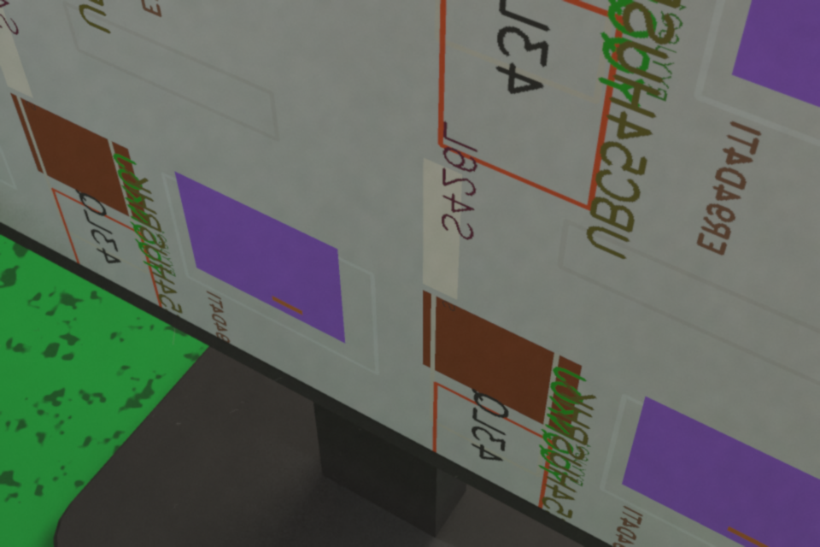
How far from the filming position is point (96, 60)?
350mm

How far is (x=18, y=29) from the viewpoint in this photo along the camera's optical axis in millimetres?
363

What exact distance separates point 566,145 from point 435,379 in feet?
0.405

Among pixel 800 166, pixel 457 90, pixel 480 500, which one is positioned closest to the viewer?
pixel 800 166

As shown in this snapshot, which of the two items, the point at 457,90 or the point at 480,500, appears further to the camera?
the point at 480,500

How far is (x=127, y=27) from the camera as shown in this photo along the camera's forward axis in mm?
330

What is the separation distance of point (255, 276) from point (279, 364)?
0.047 metres

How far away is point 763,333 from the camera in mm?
275

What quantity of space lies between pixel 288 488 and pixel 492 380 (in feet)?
0.553

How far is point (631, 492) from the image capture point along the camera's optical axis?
0.354 metres

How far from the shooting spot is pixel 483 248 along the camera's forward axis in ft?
1.018

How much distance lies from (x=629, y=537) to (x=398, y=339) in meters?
0.096

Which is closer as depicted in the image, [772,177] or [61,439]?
[772,177]

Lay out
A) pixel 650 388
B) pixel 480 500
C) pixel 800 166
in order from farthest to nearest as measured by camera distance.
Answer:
pixel 480 500 > pixel 650 388 > pixel 800 166

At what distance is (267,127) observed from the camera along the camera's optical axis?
12.85 inches

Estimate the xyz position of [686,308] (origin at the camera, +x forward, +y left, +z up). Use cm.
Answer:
(28.3, -6.6, -0.8)

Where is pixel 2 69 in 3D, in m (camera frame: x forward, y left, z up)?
(0.385, 0.132, 0.066)

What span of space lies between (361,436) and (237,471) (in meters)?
0.075

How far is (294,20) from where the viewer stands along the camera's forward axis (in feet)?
0.948

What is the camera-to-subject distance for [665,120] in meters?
0.246

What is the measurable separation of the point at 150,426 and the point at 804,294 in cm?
32.7

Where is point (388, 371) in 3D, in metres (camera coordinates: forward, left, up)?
(0.384, 0.007, -0.032)
